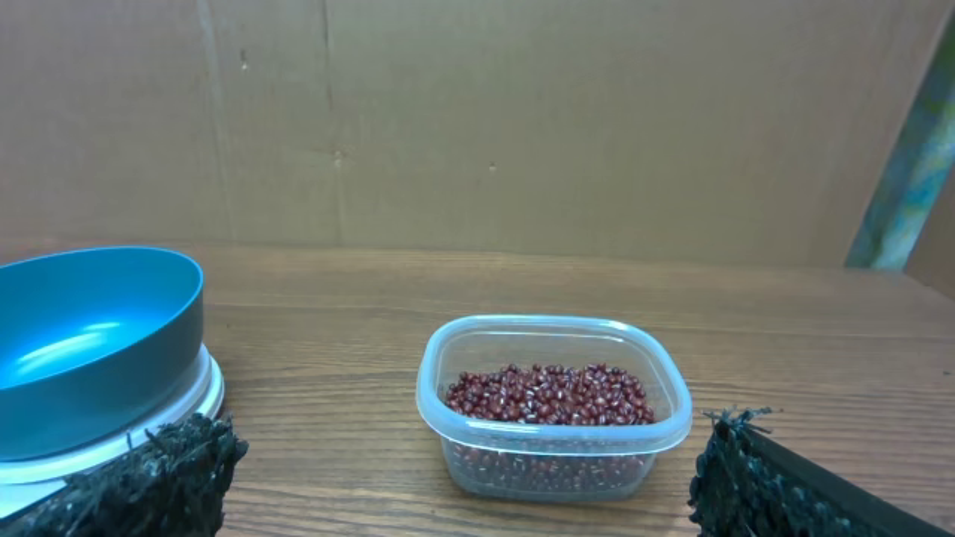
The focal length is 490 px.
(1) Does the bowl near (100, 306) sit on the left-hand side of the gripper in this picture? (Y/N)
Solution: Y
(2) Is the gripper going to be short of the bowl near (100, 306) even after moving 10 cm in the direction it points? (Y/N)
Solution: Y
